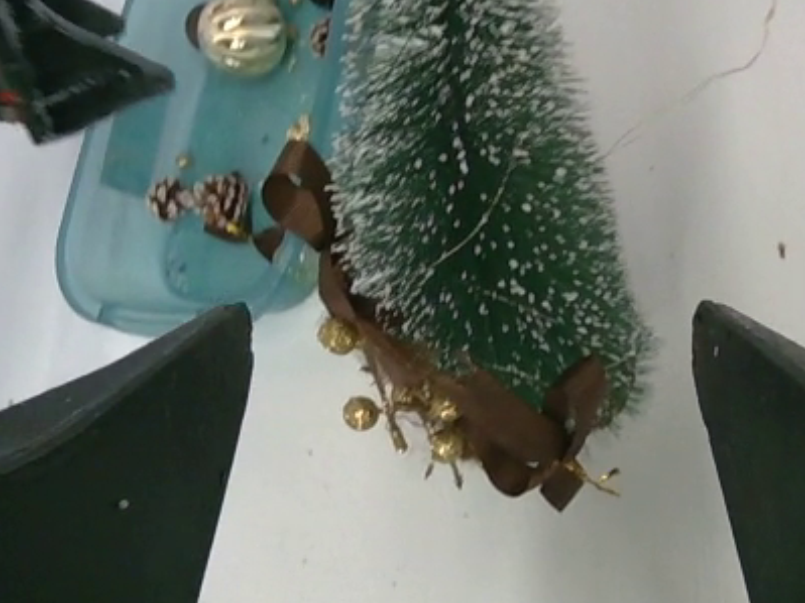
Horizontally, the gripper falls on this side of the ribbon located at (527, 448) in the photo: left
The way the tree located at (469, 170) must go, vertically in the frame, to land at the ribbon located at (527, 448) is down.
